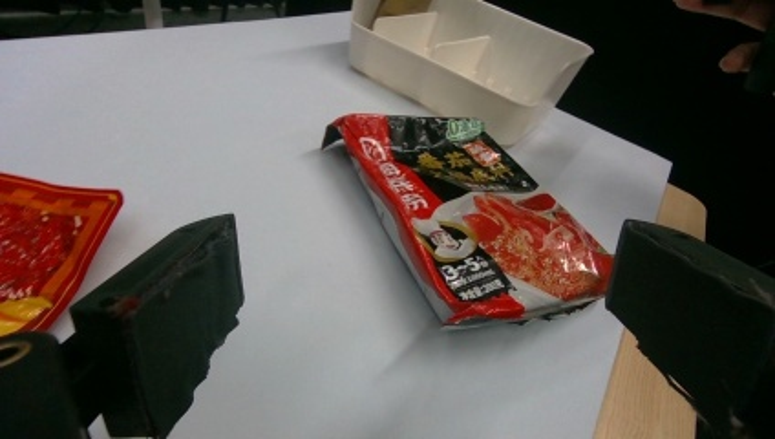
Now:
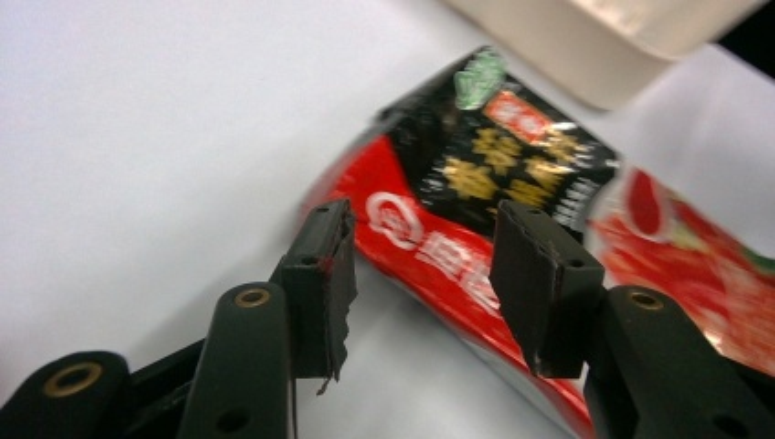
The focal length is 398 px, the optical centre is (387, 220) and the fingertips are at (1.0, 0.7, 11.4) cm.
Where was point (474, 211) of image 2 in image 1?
[420, 169]
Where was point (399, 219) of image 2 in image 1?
[373, 150]
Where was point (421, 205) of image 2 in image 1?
[390, 152]
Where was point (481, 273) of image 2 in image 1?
[402, 181]
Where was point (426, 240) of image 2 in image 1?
[383, 162]
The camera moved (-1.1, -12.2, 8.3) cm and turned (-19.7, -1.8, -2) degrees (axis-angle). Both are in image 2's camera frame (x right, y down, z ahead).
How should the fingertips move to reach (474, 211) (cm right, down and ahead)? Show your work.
Match in image 1: (420, 169)
Lens distortion: small
With the camera's turn undone = (420, 169) rotated by (19.7, 1.8, 2) degrees = (442, 18)
Parallax in y = 18 - 211 = -193 px
Pixels from centre = 18 - 220 = -202 px
Depth = (focal length * move down - pixels from centre * move ahead) / parallax = (398 * (-12.2) - (-202) * 8.3) / (-193) = (-4855.6 - (-1676.6)) / (-193) = -3179 / (-193) = 16.5 cm
Right of the camera = (x - centre x) * depth / focal length = (474 - 387) * 16.5 / 398 = 3.6 cm
Down from the camera = (y - centre y) * depth / focal length = (211 - 220) * 16.5 / 398 = -0.4 cm
From the fingertips = (right, down, depth) - fingertips = (3.6, -0.4, 16.5) - (1.0, 0.7, 11.4) = (2.6, -1.1, 5.1) cm
Would closing now pinch that exact spot? no
